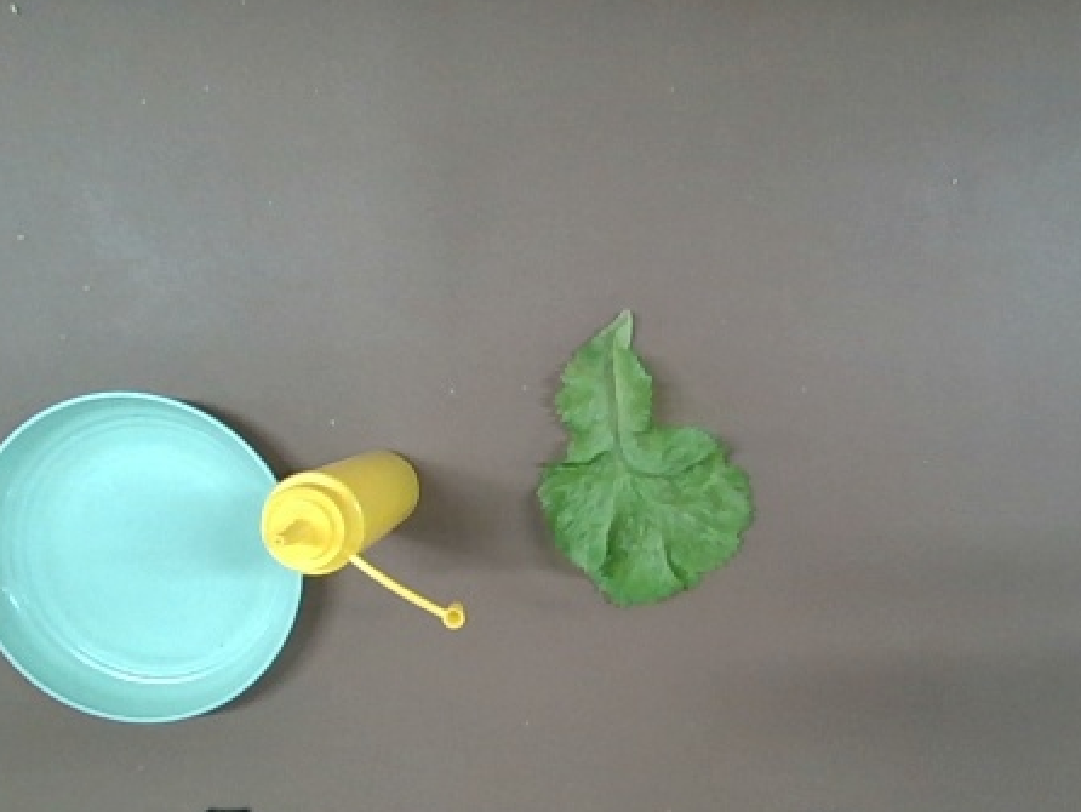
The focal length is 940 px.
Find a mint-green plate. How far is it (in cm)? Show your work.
Pixel: (136, 551)
Endpoints: (85, 395), (171, 721)
Apparent size = √((171 - 85)² + (721 - 395)²) = 337 px
Physical size ≈ 19.9 cm
Distance = focal length · physical size / apparent size = 940 · 19.9 / 337 = 55.5 cm
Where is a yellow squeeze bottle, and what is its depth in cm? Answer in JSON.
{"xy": [340, 515], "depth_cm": 41.7}
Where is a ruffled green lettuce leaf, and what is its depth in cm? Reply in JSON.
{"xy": [643, 481], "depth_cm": 55.4}
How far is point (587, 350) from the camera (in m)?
0.55
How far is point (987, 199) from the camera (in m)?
0.54
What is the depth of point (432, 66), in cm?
53.0
